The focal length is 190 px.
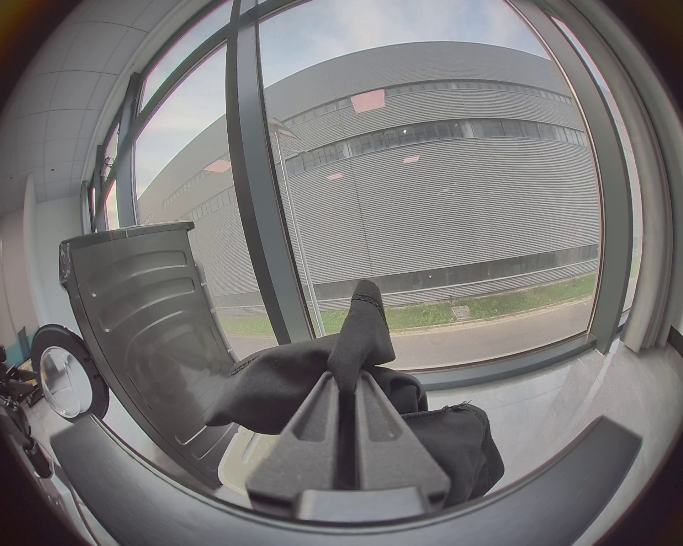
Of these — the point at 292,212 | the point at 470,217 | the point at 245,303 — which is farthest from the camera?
the point at 245,303

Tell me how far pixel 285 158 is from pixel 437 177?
561 mm

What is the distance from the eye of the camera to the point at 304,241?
0.708 m

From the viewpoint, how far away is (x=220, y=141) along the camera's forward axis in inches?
26.23

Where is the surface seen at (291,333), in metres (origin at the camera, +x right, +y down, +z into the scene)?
(-0.187, 0.227, 0.656)

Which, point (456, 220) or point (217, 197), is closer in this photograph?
point (456, 220)

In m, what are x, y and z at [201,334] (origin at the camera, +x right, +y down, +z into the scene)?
(-0.438, 0.195, 0.475)

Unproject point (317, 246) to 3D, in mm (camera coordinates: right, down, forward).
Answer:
(-91, -97, 701)

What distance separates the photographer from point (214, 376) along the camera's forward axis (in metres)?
0.479

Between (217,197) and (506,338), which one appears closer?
(506,338)

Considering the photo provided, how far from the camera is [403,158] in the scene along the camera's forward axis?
54.1 cm

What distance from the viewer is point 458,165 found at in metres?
0.503

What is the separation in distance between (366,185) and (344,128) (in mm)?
229

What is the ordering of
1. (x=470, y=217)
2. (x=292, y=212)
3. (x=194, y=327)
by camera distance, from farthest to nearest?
(x=292, y=212) > (x=470, y=217) > (x=194, y=327)

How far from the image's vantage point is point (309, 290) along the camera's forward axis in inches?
29.92

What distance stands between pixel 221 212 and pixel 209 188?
0.152 metres

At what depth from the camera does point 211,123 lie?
0.647 metres

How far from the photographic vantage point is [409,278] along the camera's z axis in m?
0.646

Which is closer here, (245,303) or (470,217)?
(470,217)

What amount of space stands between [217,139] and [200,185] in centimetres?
24.5

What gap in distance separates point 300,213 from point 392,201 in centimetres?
34.3

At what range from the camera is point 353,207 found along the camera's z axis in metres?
0.628

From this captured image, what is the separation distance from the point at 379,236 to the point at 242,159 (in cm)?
54.3
